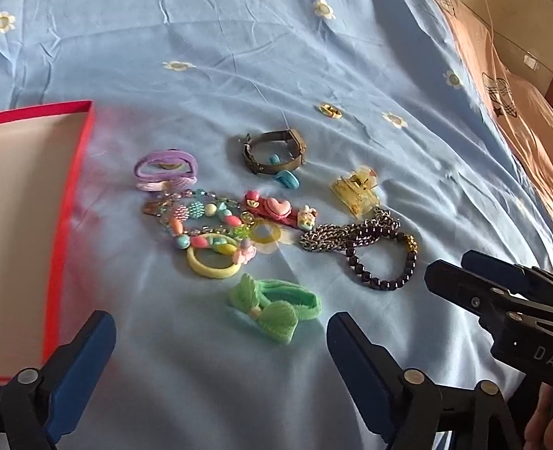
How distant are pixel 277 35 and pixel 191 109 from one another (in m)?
0.290

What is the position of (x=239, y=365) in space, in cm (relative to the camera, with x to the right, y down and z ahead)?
(-1.7, 7.3, 14.3)

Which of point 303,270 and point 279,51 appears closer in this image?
point 303,270

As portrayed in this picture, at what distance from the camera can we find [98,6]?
32.9 cm

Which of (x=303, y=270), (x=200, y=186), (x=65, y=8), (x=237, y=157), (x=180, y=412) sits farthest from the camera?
(x=65, y=8)

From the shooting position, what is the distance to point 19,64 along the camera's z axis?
11.21 inches

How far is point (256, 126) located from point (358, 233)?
0.156 metres

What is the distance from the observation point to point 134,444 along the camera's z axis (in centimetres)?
10.1

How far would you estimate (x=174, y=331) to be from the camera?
148 millimetres

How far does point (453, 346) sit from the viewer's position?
17.5cm

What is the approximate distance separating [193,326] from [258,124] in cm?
22.8

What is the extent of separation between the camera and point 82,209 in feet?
0.642

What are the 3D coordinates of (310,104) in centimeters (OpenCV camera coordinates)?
(4.8, -15.6, 36.8)

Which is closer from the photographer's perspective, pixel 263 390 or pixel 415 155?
pixel 263 390

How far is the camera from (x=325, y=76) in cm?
46.5

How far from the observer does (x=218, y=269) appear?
17.9 cm

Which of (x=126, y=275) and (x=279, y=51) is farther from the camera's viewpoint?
(x=279, y=51)

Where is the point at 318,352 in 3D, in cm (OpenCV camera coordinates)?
(2.5, 7.0, 15.5)

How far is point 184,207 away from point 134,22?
393 millimetres

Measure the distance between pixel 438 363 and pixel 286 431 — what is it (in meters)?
0.112

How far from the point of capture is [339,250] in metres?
0.225

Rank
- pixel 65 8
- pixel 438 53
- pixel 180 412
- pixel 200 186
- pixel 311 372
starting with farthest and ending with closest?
pixel 438 53 → pixel 65 8 → pixel 200 186 → pixel 311 372 → pixel 180 412

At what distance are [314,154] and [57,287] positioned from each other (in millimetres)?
255
